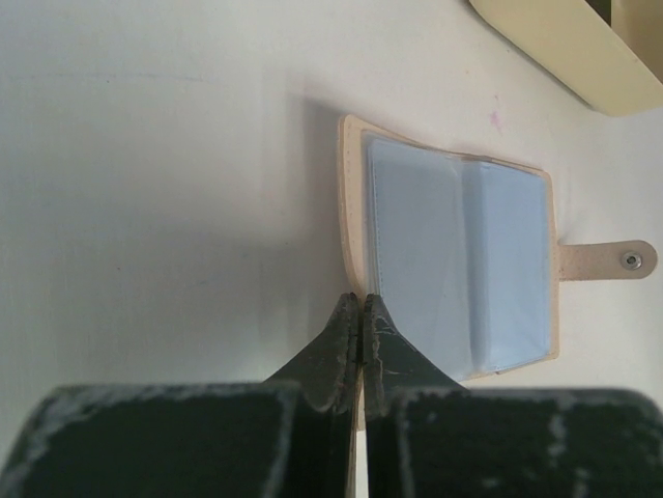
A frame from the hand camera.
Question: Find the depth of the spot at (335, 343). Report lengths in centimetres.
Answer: 10.0 cm

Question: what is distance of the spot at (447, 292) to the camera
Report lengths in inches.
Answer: 7.1 in

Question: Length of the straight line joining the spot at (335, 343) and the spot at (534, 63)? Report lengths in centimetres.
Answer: 22.0 cm

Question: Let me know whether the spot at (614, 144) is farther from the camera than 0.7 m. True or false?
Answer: false

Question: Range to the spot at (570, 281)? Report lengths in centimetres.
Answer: 25.6 cm

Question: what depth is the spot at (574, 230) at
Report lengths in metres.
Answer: 0.261 m

